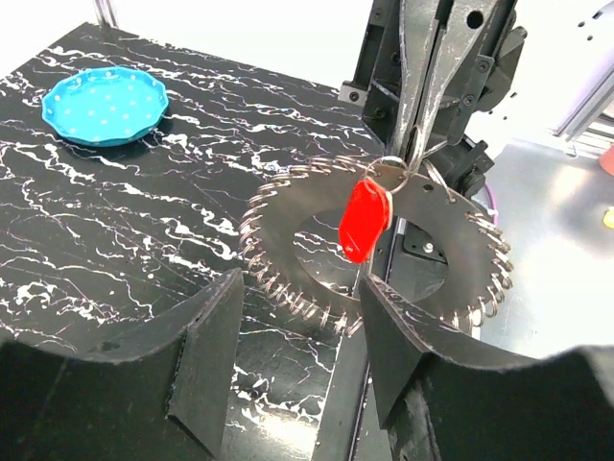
Point (134, 388) and the point at (365, 219): which one is nearer to the camera?
Point (134, 388)
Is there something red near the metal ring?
Yes, a small red piece
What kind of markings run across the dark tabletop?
White marble-like veins
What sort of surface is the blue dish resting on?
A black marble-patterned tabletop
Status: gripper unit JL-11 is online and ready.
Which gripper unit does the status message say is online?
The status message says gripper unit JL-11 is online.
Quick one: depth of point (212, 220)?
Roughly 54.0 centimetres
what is distance of point (192, 89) to the camera
Roughly 70.7 centimetres
Depth estimate for point (392, 319), please.
Roughly 9.4 centimetres
